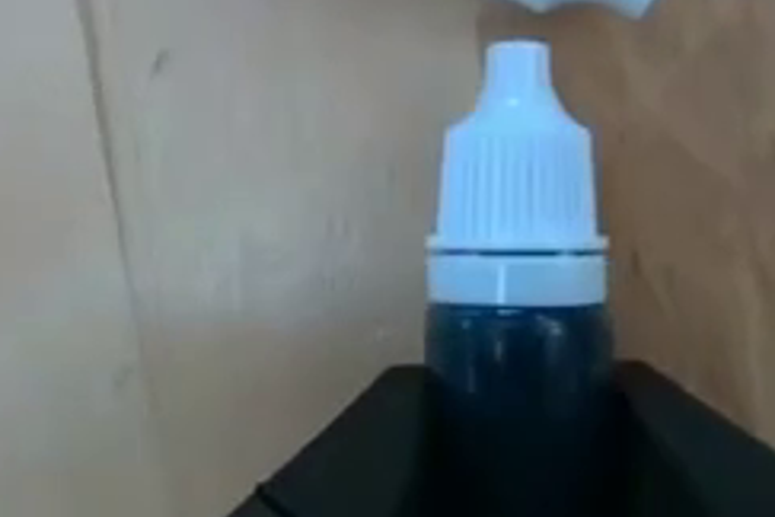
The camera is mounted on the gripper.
Sweeping your eyes across from the right edge, would the white cap at x=521, y=244 be seen after or before the midpoint?

before

For the shortest reach from an image edge to the small dark bottle at x=521, y=349, should the arm enter from the right or left edge?

right

